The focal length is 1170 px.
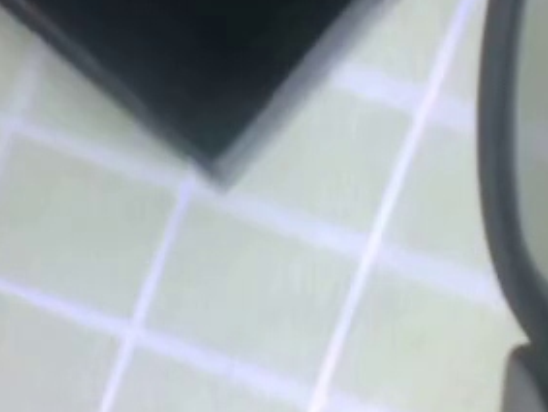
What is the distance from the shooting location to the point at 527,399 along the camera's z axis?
110 mm

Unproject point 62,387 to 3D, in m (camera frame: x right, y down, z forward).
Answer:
(-0.052, 0.045, 0.287)

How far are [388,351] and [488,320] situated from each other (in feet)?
0.081

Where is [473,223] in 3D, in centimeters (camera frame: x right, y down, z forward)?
(4.8, 0.4, 28.6)

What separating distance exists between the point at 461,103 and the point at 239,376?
0.085m

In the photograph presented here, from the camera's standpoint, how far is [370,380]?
0.933 ft

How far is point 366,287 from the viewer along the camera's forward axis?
0.937 feet

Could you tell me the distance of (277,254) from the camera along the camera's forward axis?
0.942 ft

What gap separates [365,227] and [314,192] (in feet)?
0.049

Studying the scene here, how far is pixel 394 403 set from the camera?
28.4cm

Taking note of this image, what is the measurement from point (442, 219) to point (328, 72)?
0.045 m

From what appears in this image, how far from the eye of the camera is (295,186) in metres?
0.288

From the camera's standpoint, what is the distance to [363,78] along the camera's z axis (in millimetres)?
289

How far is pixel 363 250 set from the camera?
0.939ft

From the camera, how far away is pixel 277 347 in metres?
0.286

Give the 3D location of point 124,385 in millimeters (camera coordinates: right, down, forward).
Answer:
(-37, 44, 287)

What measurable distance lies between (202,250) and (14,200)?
49mm

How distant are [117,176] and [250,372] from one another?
0.058 meters
